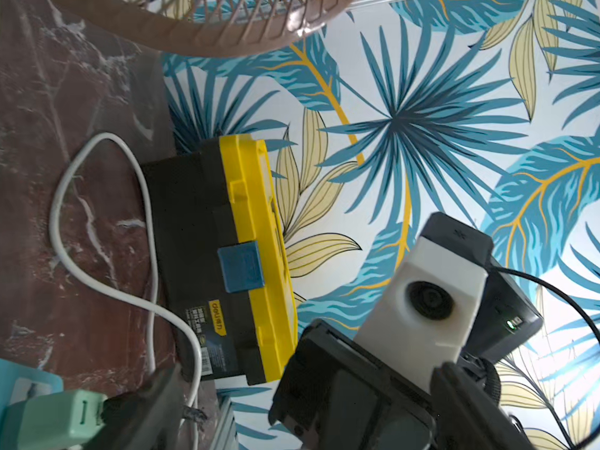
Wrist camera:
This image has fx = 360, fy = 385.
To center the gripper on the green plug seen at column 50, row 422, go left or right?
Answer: left
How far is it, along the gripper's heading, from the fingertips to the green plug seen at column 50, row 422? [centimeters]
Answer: approximately 7 cm
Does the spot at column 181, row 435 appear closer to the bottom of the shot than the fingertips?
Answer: yes
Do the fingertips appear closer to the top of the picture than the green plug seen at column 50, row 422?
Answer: yes
